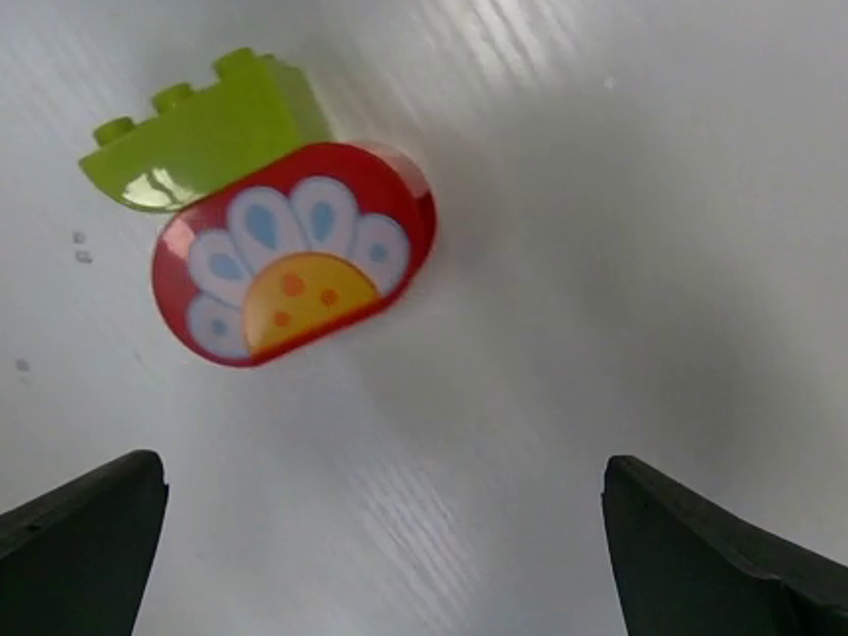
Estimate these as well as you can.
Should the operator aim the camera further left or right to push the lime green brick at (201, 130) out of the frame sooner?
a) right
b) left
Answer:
a)
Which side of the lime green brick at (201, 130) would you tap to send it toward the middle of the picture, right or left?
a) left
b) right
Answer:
a)
